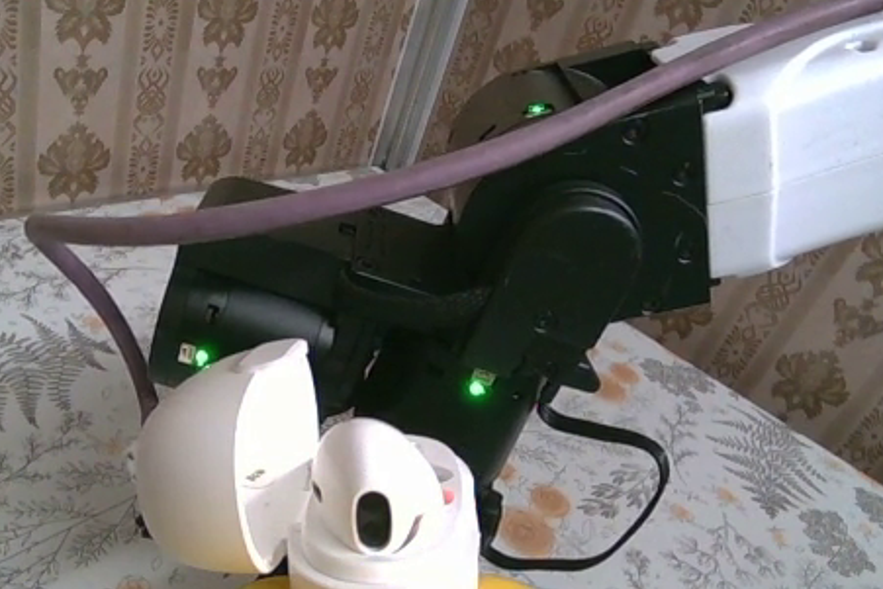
If the lid were pushed straight away from the seated earbud near (372, 499), which way would it move from the camera's view, left or right? Format: JSON Answer: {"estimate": "left"}
If a divider were set up midway between the lid and the seated earbud near (372, 499), which compartment would the lid end up in, from the camera's view: right or left? Format: JSON Answer: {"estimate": "left"}
